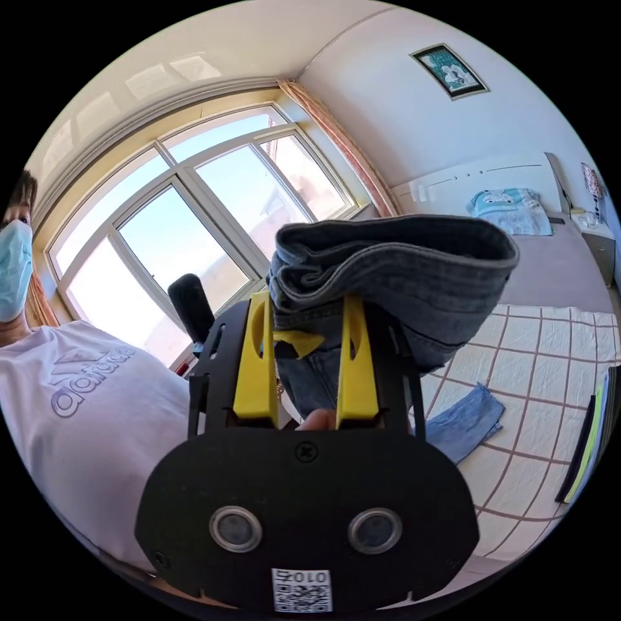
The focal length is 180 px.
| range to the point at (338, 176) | 200.4 centimeters |
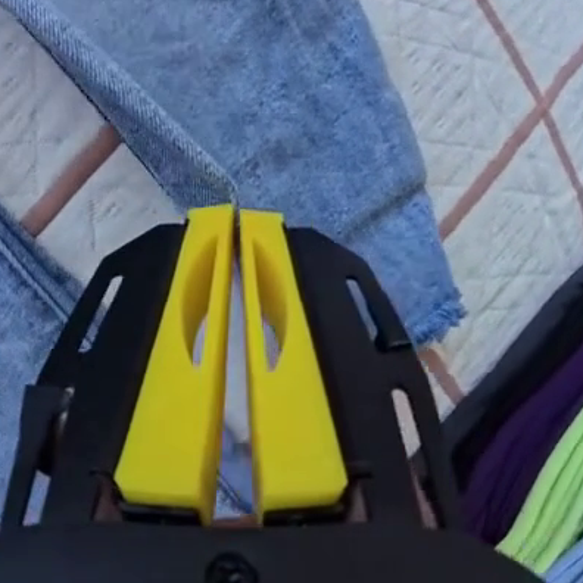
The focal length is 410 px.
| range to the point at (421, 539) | 5.2 centimeters |
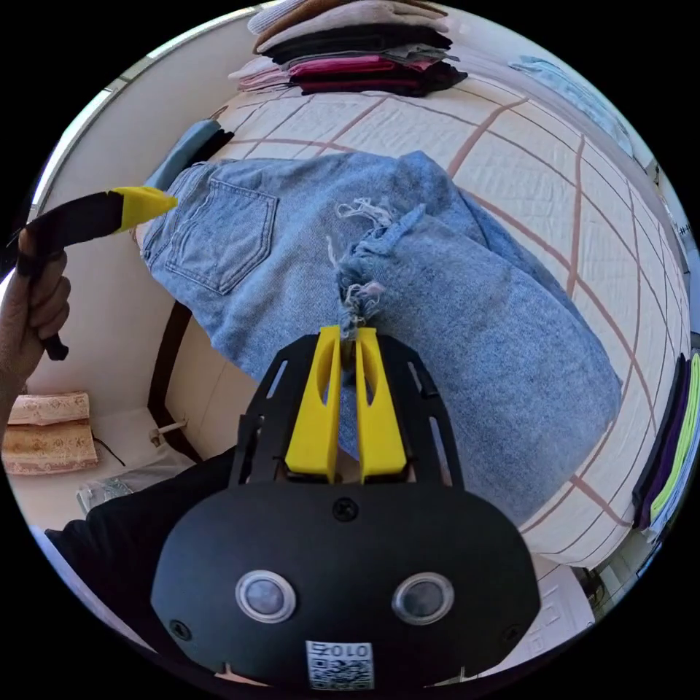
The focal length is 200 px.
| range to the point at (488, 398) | 17.5 centimeters |
